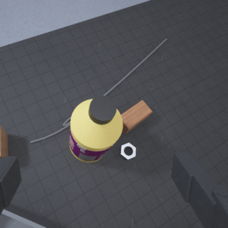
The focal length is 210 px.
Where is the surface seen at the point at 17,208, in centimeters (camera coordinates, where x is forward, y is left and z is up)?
(29.3, 14.1, -13.8)

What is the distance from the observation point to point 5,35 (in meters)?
1.122

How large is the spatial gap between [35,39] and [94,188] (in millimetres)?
320

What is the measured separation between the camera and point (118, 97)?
16.24 inches

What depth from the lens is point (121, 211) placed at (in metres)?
0.335

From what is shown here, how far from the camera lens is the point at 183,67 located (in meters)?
0.476

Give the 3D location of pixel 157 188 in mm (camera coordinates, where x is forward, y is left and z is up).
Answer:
(362, -73, -128)

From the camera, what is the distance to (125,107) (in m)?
0.408

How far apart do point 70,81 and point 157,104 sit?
18.0 cm

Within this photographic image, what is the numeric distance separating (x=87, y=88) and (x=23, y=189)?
0.212 m

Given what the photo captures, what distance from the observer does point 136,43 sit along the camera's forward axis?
47.5 centimetres

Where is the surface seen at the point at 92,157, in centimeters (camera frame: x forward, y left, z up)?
(31.2, 3.3, -6.6)

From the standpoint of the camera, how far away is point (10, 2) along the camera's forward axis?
1214 mm

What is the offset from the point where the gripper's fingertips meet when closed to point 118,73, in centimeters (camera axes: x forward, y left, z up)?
(29.3, -2.1, 12.1)

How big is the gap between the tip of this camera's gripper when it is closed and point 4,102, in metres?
0.292

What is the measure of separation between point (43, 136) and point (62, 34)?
0.230 metres

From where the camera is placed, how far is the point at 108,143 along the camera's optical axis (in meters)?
0.257

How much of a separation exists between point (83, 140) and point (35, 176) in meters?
0.136

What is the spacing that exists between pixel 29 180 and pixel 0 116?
12.2 cm

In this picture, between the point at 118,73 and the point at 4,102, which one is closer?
the point at 4,102

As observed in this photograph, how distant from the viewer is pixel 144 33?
492mm
